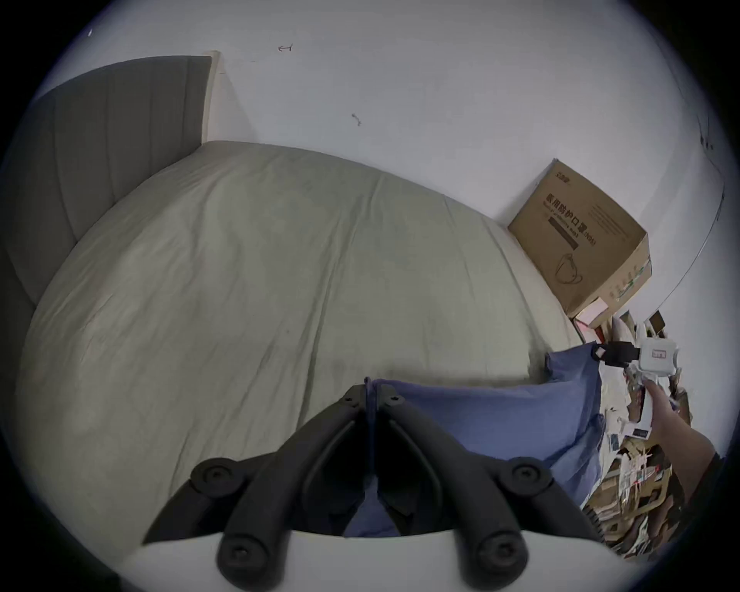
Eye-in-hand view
pixel 192,391 depth (from camera) (inches) ... 6.2
pixel 339,441 to pixel 493,191 straight line (inches) ... 45.2
viewer distance to pixel 339,441 (inches) ... 2.8
pixel 359,230 observed depth (inches) ... 16.6
camera-to-pixel 366,283 distance (inches) ... 13.3
pixel 469,326 / pixel 252,313 distance (inches) ... 13.4
